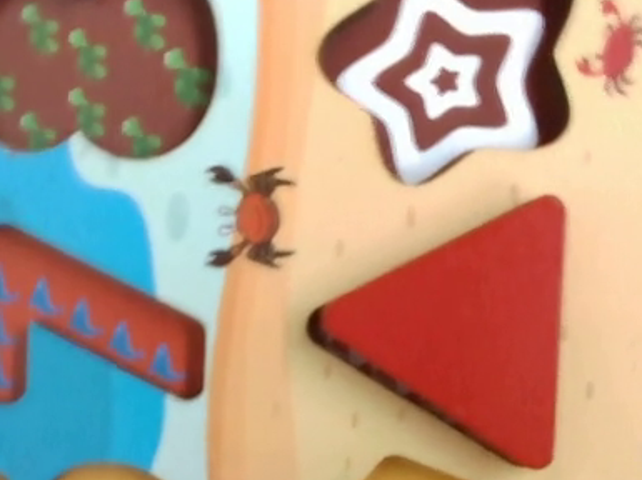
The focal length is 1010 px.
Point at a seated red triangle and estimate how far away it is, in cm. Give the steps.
Position in the image: (462, 332)
Edge pixels: (310, 322), (559, 333)
Span in pixels = sqrt((559 - 310)**2 + (333 - 322)**2) = 249 px
Physical span ~ 3.2 cm
Distance = focal length * physical span / span in pixels = 1010 * 3.2 / 249 = 13.0 cm
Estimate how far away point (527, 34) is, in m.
0.139
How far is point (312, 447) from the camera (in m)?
0.143
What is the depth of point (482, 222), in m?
0.138
